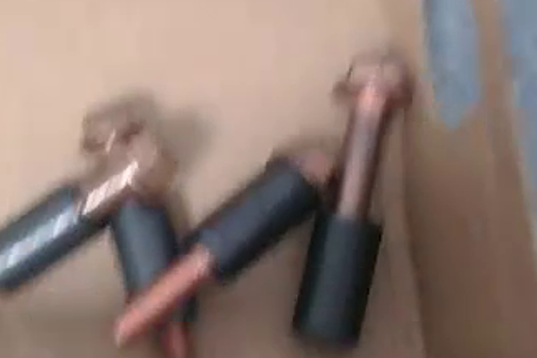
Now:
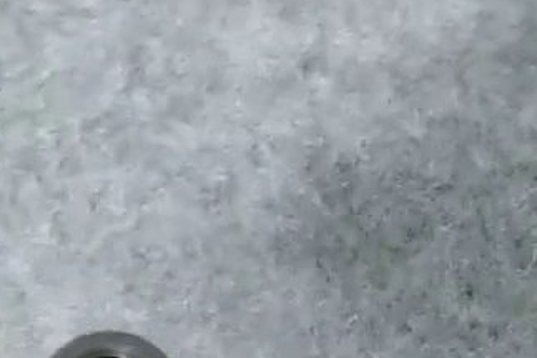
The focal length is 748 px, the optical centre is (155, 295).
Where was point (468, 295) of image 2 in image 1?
out of view
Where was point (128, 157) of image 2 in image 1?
out of view
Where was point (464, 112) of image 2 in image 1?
out of view
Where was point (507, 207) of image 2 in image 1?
out of view
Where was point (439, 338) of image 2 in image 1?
out of view
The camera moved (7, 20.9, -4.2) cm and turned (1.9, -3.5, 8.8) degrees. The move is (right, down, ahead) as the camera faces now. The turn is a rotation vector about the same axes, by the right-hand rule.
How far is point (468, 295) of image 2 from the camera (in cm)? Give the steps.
Same point in image 1: out of view, so can't triangulate
Estimated depth ≈ 21.4 cm
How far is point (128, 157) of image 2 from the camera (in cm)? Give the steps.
Same point in image 1: out of view, so can't triangulate
Estimated depth ≈ 23.3 cm
